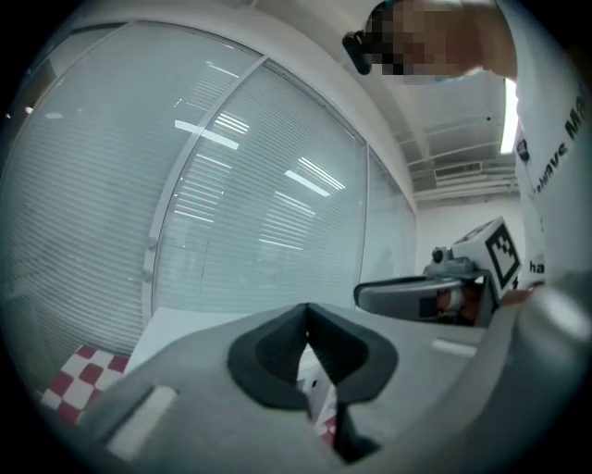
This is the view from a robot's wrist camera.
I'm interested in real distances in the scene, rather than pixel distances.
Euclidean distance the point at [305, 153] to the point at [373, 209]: 0.851 m
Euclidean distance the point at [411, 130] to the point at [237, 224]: 3.377 m
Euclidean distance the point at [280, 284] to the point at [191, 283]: 0.395 m
